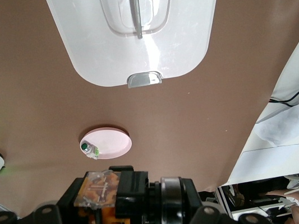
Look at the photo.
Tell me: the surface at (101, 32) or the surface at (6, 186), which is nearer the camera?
the surface at (101, 32)
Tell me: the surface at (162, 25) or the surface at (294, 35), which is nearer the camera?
the surface at (162, 25)
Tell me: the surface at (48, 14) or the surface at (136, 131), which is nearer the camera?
the surface at (48, 14)
